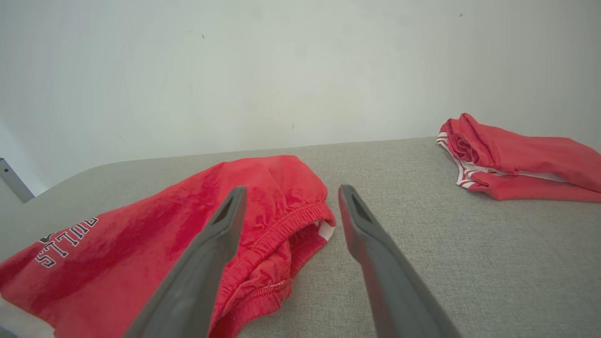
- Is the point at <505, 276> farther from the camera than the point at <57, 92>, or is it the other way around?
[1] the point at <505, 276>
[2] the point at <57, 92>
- 2
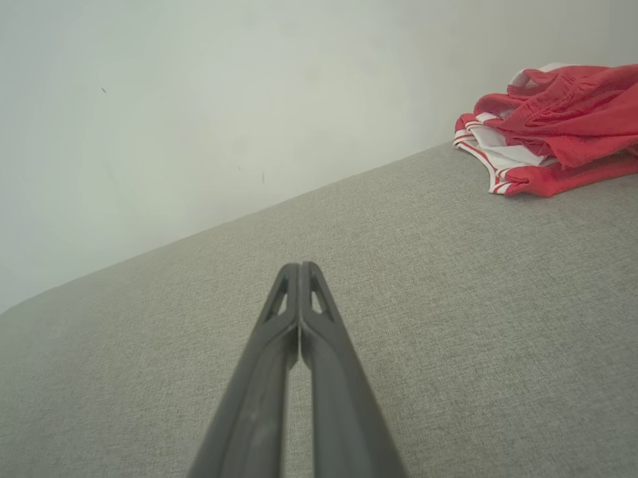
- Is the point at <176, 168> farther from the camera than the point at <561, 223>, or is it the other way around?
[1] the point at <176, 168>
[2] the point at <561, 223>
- 1
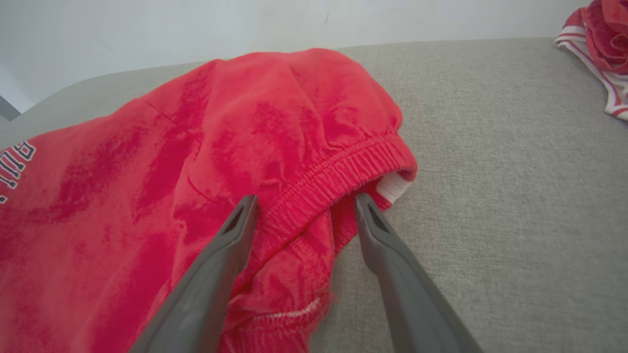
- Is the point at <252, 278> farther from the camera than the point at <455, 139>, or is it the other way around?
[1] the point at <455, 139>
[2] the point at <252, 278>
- 1
